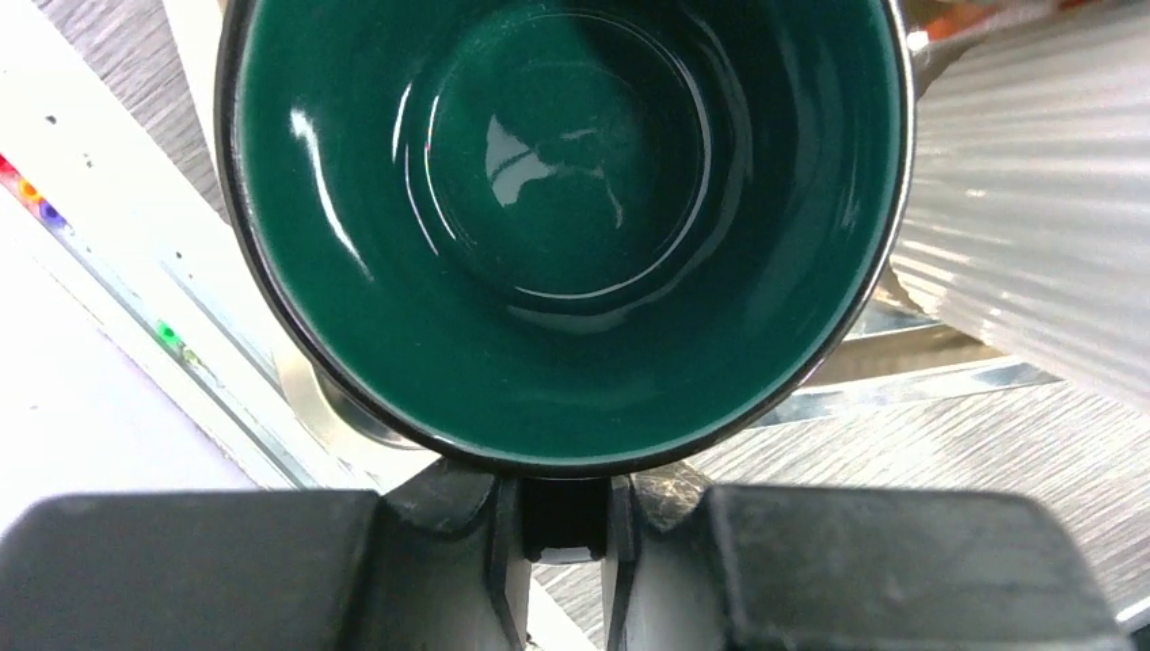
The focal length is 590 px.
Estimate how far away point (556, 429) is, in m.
0.096
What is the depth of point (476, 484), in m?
0.084
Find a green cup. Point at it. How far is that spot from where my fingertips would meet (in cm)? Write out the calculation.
Where the fingertips would meet: pixel (564, 399), depth ≈ 14.9 cm
Green cup: pixel (564, 193), depth ≈ 14.6 cm
Ahead = object depth - fingertip depth = 14.6 - 14.9 = -0.3 cm
Right of the fingertips ≈ 0.0 cm
Down from the fingertips ≈ -5.2 cm
Straight-line distance = sqrt(ahead^2 + right^2 + down^2) = sqrt((-0.3)^2 + 0.0^2 + (-5.2)^2) = 5.2 cm
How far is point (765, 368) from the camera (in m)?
0.092
